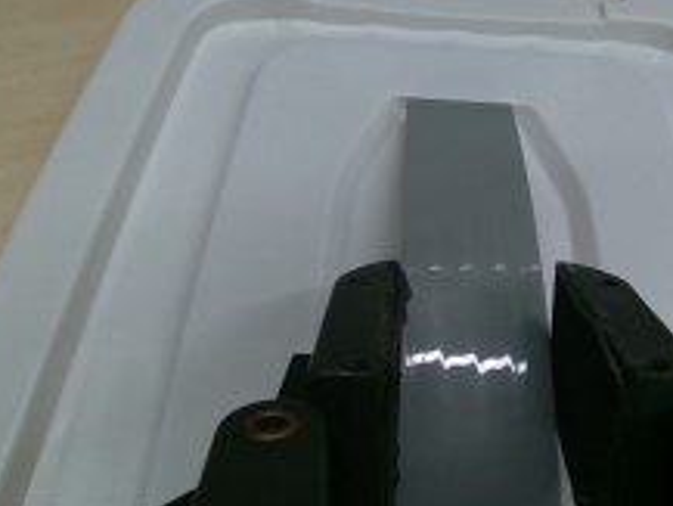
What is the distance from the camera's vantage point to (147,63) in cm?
18.1

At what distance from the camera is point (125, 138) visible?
0.169 meters

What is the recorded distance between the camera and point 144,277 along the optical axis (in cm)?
14.0

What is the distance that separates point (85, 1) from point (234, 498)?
181 mm

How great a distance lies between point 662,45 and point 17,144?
0.186 meters

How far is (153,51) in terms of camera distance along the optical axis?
0.184 m

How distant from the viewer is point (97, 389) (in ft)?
0.443

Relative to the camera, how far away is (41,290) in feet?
0.490

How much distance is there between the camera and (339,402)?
2.92 inches

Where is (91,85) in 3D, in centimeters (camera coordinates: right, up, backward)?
(-6.0, 4.1, -17.7)

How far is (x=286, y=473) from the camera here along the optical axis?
0.063 metres

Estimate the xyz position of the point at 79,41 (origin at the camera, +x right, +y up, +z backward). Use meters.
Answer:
(-0.069, 0.057, -0.196)

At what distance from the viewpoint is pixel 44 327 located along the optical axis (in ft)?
0.476

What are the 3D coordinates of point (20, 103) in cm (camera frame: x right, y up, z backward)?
(-7.9, 3.7, -18.4)
